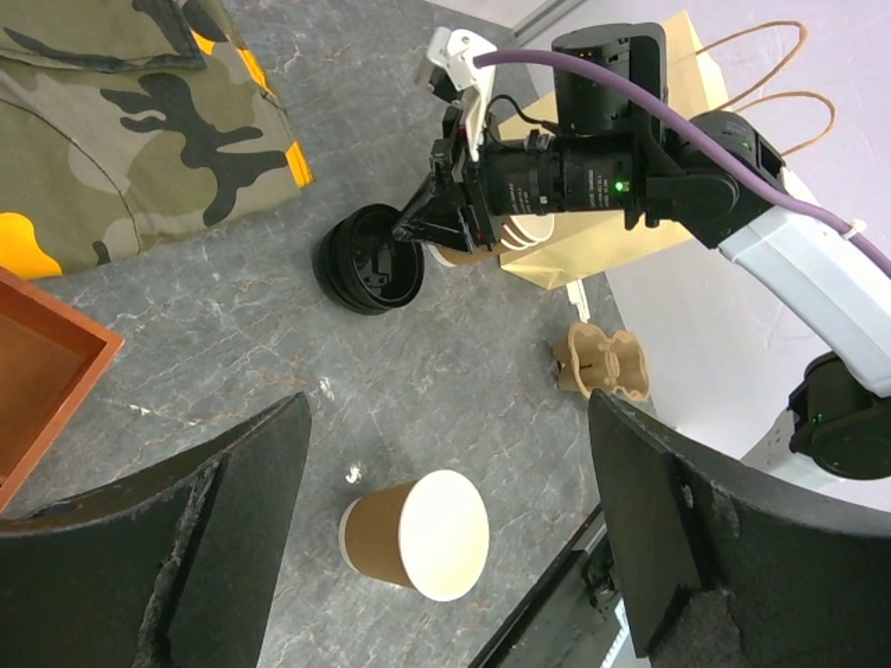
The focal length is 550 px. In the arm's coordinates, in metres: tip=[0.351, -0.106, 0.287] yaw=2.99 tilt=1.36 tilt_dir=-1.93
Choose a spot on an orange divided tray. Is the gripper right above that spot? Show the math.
Orange divided tray: at (57, 351)
Where the gripper would land: (138, 494)
Error right in the picture ≈ -0.062 m
Error up in the picture ≈ 0.076 m
Picture right, in the arm's axes = (cos(yaw), sin(yaw)) = (cos(2.99), sin(2.99)) = (-0.989, 0.151)
Picture up, in the arm's axes = (-sin(yaw), cos(yaw)) = (-0.151, -0.989)
Move = error right · picture right + error up · picture up = -0.062 · (-0.989, 0.151) + 0.076 · (-0.151, -0.989) = (0.050, -0.085) m
Goal = tip + move = (0.351, -0.106) + (0.050, -0.085) = (0.401, -0.191) m
Length of the move = √(0.050² + (-0.085)²) = 0.099 m
Lined up (within 0.02 m)? 0.099 ≥ 0.02, so no
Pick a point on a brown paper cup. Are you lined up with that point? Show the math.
Brown paper cup: at (415, 535)
Where the gripper would land: (138, 494)
Error right in the picture ≈ 0.152 m
Error up in the picture ≈ -0.021 m
Picture right, in the arm's axes = (cos(yaw), sin(yaw)) = (cos(2.99), sin(2.99)) = (-0.989, 0.151)
Picture up, in the arm's axes = (-sin(yaw), cos(yaw)) = (-0.151, -0.989)
Move = error right · picture right + error up · picture up = 0.152 · (-0.989, 0.151) + (-0.021) · (-0.151, -0.989) = (-0.147, 0.044) m
Goal = tip + move = (0.351, -0.106) + (-0.147, 0.044) = (0.204, -0.062) m
Length of the move = √((-0.147)² + 0.044²) = 0.153 m
Lined up (within 0.02 m)? 0.153 ≥ 0.02, so no
